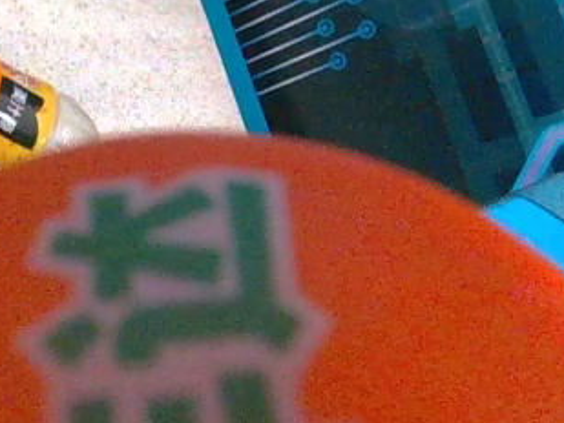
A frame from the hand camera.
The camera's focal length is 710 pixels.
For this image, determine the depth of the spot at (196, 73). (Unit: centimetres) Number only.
64.1
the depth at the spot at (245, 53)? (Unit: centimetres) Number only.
75.6
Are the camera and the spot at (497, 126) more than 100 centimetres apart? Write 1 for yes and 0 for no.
0
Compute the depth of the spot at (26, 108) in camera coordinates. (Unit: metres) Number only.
0.351
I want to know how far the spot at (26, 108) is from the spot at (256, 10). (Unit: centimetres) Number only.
43.6
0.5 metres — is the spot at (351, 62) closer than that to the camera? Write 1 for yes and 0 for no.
0
